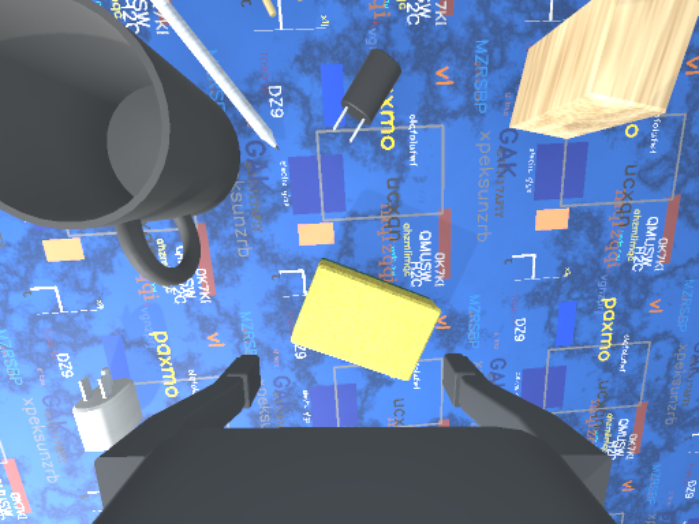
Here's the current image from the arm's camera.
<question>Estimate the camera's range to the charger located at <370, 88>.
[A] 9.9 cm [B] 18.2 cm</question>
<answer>[B] 18.2 cm</answer>
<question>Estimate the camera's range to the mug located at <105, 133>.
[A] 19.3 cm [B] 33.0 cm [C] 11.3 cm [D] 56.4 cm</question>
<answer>[A] 19.3 cm</answer>
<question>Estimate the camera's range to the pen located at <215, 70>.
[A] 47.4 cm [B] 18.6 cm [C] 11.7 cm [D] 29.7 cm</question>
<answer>[B] 18.6 cm</answer>
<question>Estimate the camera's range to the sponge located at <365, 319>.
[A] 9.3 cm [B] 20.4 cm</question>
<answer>[B] 20.4 cm</answer>
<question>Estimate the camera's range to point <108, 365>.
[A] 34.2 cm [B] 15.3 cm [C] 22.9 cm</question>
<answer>[C] 22.9 cm</answer>
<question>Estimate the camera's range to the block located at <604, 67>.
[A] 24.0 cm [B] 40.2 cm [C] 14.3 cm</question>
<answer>[C] 14.3 cm</answer>
